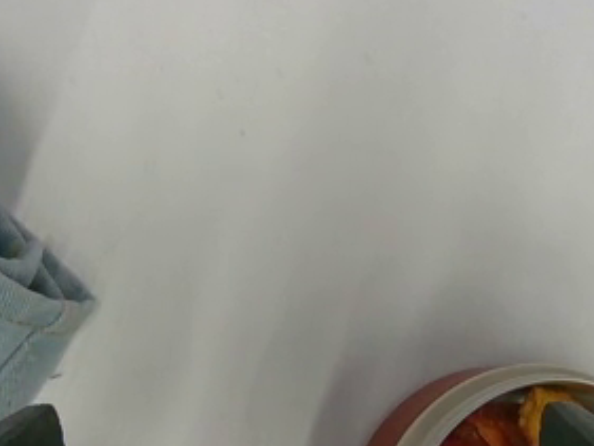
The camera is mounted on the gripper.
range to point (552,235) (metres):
0.32
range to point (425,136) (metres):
0.32
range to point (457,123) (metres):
0.32
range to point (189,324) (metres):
0.28
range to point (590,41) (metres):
0.34
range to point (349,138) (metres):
0.31
